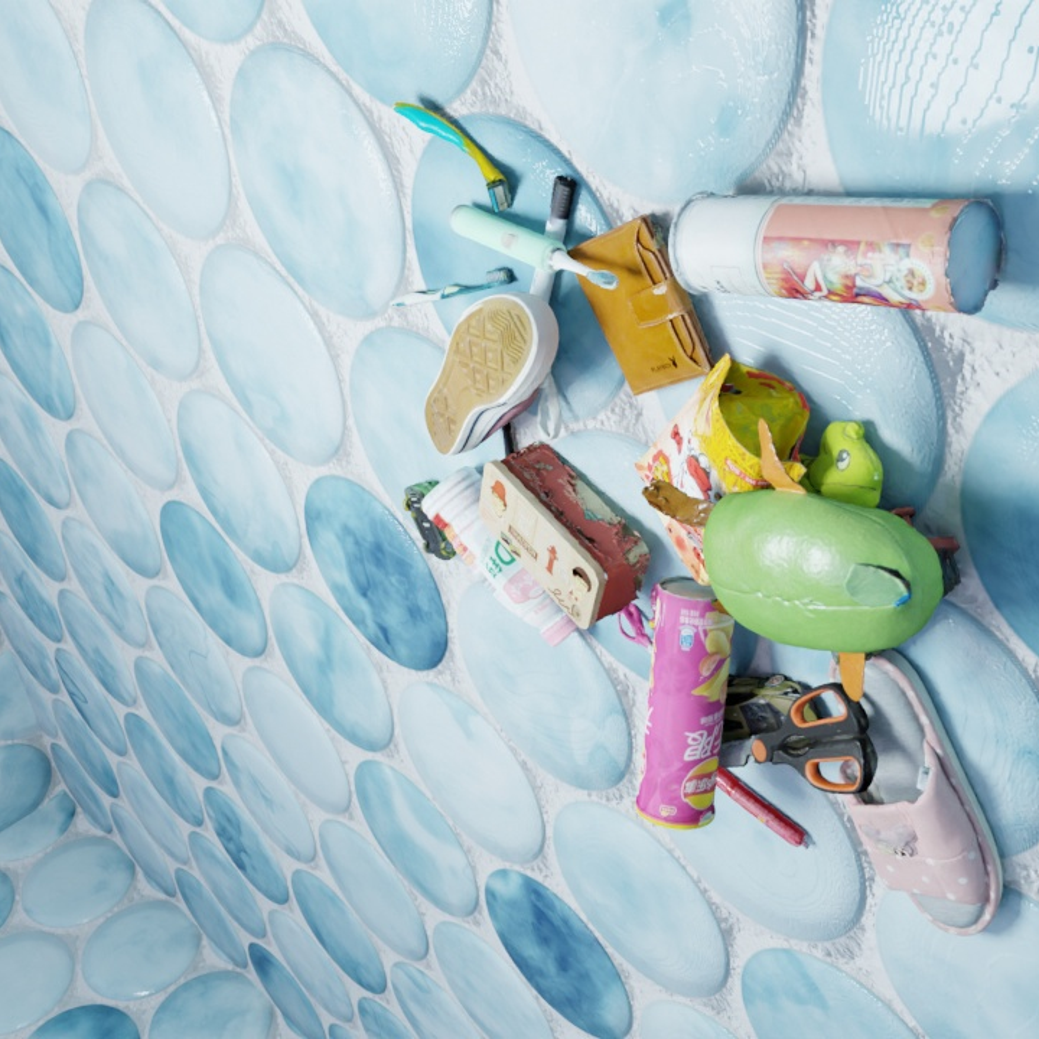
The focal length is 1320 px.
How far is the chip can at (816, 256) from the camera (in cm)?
85.5
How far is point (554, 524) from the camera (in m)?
1.177
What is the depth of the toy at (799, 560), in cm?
92.5
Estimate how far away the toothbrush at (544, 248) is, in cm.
106.6
